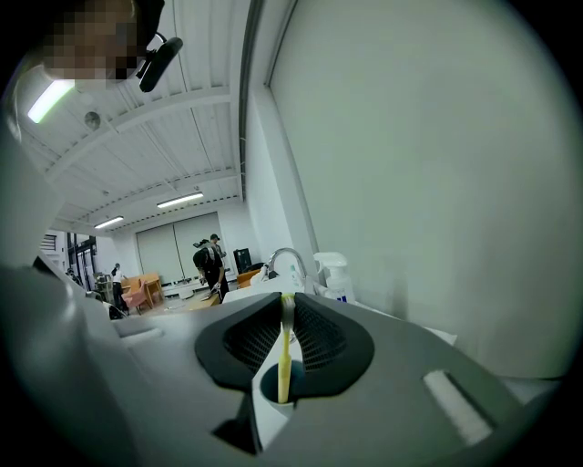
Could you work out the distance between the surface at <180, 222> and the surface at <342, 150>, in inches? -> 208.2 inches.
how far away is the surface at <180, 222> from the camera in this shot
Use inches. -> 156.6 inches.
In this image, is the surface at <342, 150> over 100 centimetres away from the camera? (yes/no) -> No.
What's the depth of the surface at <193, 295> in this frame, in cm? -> 357.4 centimetres.
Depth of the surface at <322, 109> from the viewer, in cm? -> 52.9 centimetres.
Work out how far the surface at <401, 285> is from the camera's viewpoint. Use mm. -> 397 millimetres.
